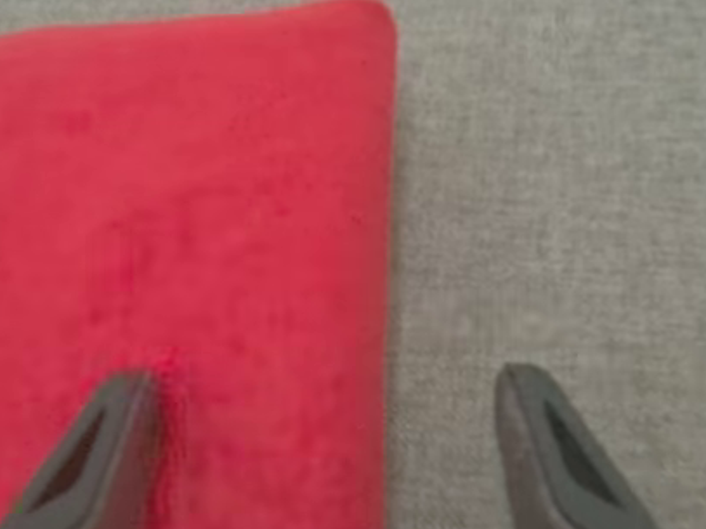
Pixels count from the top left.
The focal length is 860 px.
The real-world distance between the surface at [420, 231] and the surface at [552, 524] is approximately 6.7 centimeters.
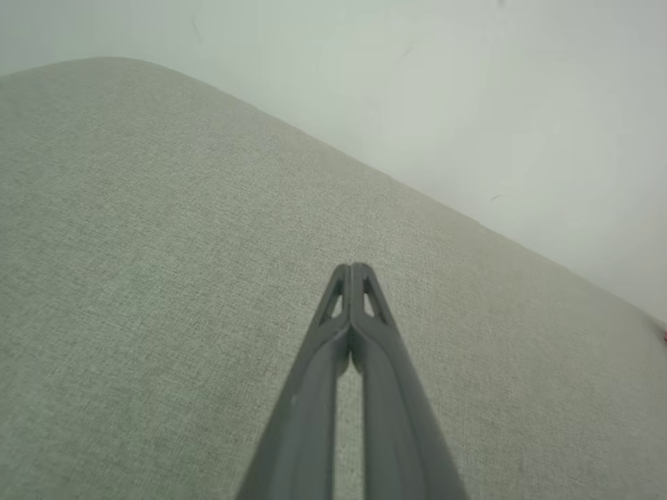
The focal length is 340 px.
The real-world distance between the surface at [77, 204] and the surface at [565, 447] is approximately 37.9 centimeters.
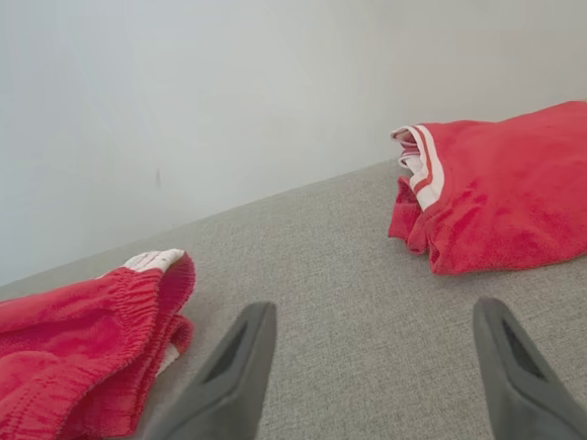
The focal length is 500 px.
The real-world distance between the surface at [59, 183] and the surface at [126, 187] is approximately 6.7 centimeters.
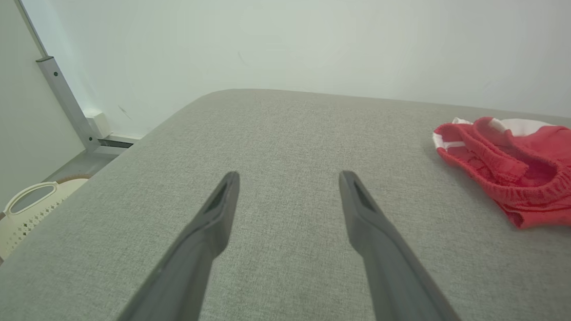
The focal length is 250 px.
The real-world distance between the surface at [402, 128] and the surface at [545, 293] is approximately 22.9 centimeters.
